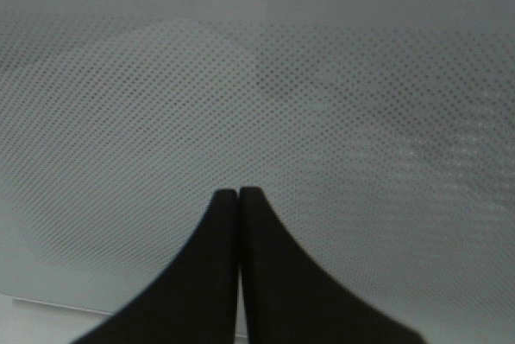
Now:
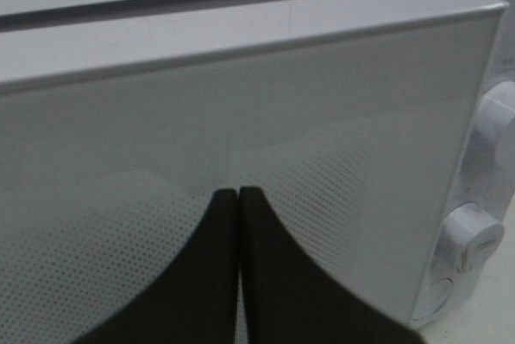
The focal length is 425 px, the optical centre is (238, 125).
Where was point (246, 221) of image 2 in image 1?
on the gripper
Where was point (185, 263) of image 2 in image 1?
on the gripper
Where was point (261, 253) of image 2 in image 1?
on the gripper
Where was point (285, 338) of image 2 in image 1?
on the gripper
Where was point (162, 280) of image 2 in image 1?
on the gripper
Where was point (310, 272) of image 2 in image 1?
on the gripper
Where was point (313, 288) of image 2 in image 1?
on the gripper
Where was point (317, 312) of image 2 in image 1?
on the gripper
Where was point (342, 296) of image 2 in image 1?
on the gripper
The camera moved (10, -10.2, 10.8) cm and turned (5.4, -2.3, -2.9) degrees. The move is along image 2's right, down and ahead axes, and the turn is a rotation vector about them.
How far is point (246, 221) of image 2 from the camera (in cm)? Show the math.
Same point in image 1: it moves with the camera, so can't triangulate
Depth by eye ≈ 9.7 cm
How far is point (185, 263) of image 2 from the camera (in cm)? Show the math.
Same point in image 1: it moves with the camera, so can't triangulate
Depth by eye ≈ 8.2 cm
